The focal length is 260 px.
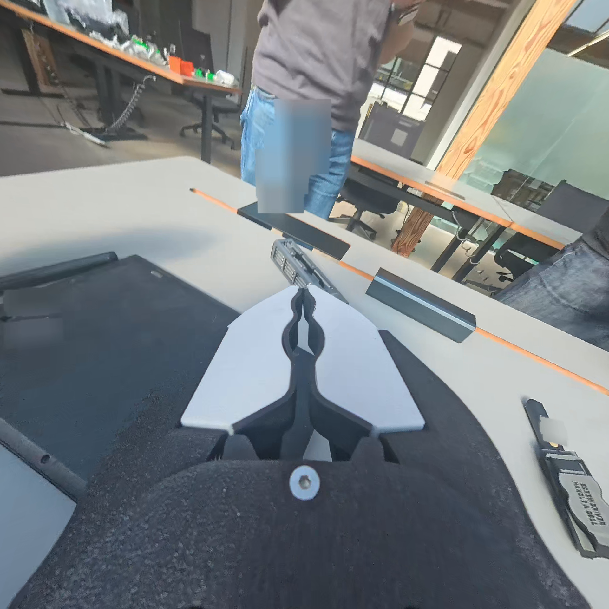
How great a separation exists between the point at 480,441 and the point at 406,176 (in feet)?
5.62

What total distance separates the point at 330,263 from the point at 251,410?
0.46 meters

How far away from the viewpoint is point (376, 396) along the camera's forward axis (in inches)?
2.78

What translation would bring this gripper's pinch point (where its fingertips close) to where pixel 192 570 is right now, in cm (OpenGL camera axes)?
(-1.7, -4.9, 10.5)

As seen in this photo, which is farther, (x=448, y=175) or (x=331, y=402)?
(x=448, y=175)

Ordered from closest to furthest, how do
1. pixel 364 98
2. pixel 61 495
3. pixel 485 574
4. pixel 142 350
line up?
pixel 485 574 → pixel 61 495 → pixel 142 350 → pixel 364 98

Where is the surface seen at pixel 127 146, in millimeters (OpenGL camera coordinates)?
(-1783, 1585, -2566)

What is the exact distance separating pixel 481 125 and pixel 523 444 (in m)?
2.37

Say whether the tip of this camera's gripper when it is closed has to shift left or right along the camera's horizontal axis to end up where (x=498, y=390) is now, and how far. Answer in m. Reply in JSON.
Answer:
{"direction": "right", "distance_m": 0.287}

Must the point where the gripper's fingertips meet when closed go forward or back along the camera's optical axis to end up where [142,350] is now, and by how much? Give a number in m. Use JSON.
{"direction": "forward", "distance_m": 0.109}

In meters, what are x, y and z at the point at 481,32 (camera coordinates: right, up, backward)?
(3.078, 4.749, -4.456)

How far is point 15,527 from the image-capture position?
0.16 m

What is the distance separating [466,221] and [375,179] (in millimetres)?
600

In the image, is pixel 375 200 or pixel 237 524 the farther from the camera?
pixel 375 200

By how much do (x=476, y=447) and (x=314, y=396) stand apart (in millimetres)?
40

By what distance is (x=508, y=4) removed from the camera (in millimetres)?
4010

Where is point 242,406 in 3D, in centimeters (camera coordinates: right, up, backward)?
(-1.6, -2.7, -6.7)

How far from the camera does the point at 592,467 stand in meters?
0.32

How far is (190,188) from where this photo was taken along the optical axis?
22.53 inches

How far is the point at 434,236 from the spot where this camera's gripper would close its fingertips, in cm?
370.5

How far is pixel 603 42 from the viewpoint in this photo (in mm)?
2311

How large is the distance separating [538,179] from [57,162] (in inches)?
185.50

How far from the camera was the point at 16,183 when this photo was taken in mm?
408

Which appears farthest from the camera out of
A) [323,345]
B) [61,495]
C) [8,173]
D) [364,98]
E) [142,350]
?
[8,173]

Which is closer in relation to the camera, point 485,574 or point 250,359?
point 485,574

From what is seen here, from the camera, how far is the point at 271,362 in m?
0.08

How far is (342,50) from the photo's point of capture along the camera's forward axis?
0.59 meters
